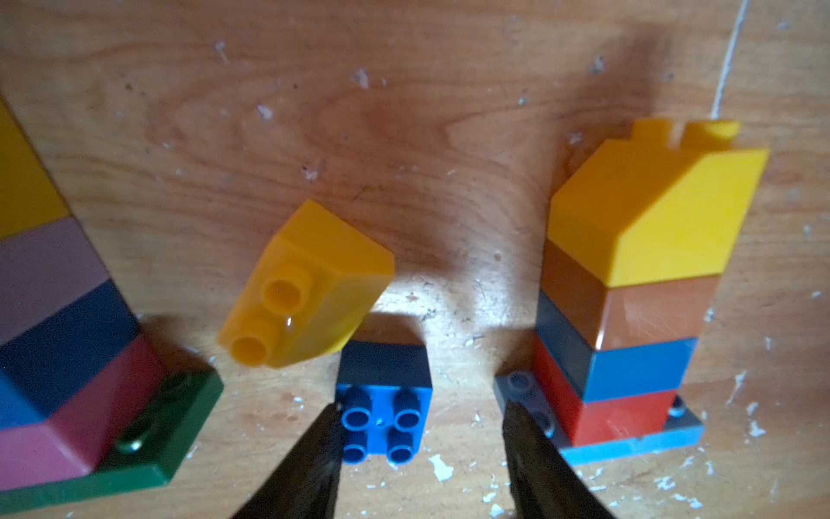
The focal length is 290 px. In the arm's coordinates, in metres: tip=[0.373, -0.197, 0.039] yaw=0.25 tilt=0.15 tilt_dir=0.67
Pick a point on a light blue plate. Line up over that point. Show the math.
Light blue plate: pixel (636, 445)
Where the gripper would land: (419, 415)
Gap right in the image ≈ 0.073 m
Gap up in the image ≈ -0.012 m
Image right, in the arm's axes = (cos(yaw), sin(yaw)) = (cos(0.25), sin(0.25)) = (0.969, 0.247)
Image up, in the arm's axes = (-sin(yaw), cos(yaw)) = (-0.247, 0.969)
Move = gap right × image right + gap up × image up = 0.073 × (0.969, 0.247) + (-0.012) × (-0.247, 0.969) = (0.074, 0.006) m
Goal = tip + move = (0.373, -0.197) + (0.074, 0.006) = (0.447, -0.191) m
Length of the move = √(0.074² + 0.006²) = 0.074 m
Lined up before the move (within 0.02 m)? 0.074 ≥ 0.02, so no
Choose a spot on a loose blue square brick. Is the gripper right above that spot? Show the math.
Loose blue square brick: pixel (385, 404)
Where the gripper would land: (419, 415)
Gap right in the image ≈ -0.011 m
Gap up in the image ≈ 0.003 m
Image right, in the arm's axes = (cos(yaw), sin(yaw)) = (cos(0.25), sin(0.25)) = (0.969, 0.247)
Image up, in the arm's axes = (-sin(yaw), cos(yaw)) = (-0.247, 0.969)
Move = gap right × image right + gap up × image up = -0.011 × (0.969, 0.247) + 0.003 × (-0.247, 0.969) = (-0.011, 0.000) m
Goal = tip + move = (0.373, -0.197) + (-0.011, 0.000) = (0.362, -0.197) m
Length of the move = √((-0.011)² + 0.000²) = 0.011 m
Lined up (within 0.02 m)? 0.011 < 0.02, so yes
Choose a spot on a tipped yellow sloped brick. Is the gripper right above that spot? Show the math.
Tipped yellow sloped brick: pixel (310, 278)
Where the gripper would land: (419, 415)
Gap right in the image ≈ -0.024 m
Gap up in the image ≈ 0.054 m
Image right, in the arm's axes = (cos(yaw), sin(yaw)) = (cos(0.25), sin(0.25)) = (0.969, 0.247)
Image up, in the arm's axes = (-sin(yaw), cos(yaw)) = (-0.247, 0.969)
Move = gap right × image right + gap up × image up = -0.024 × (0.969, 0.247) + 0.054 × (-0.247, 0.969) = (-0.037, 0.046) m
Goal = tip + move = (0.373, -0.197) + (-0.037, 0.046) = (0.336, -0.151) m
Length of the move = √((-0.037)² + 0.046²) = 0.059 m
Lined up (within 0.02 m)? 0.059 ≥ 0.02, so no
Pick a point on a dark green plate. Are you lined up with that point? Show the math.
Dark green plate: pixel (163, 440)
Where the gripper would land: (419, 415)
Gap right in the image ≈ -0.074 m
Gap up in the image ≈ 0.005 m (measured in the arm's xy plane; from this camera angle, the point appears below the landing spot)
Image right, in the arm's axes = (cos(yaw), sin(yaw)) = (cos(0.25), sin(0.25)) = (0.969, 0.247)
Image up, in the arm's axes = (-sin(yaw), cos(yaw)) = (-0.247, 0.969)
Move = gap right × image right + gap up × image up = -0.074 × (0.969, 0.247) + 0.005 × (-0.247, 0.969) = (-0.073, -0.013) m
Goal = tip + move = (0.373, -0.197) + (-0.073, -0.013) = (0.300, -0.210) m
Length of the move = √((-0.073)² + (-0.013)²) = 0.074 m
Lined up (within 0.02 m)? 0.074 ≥ 0.02, so no
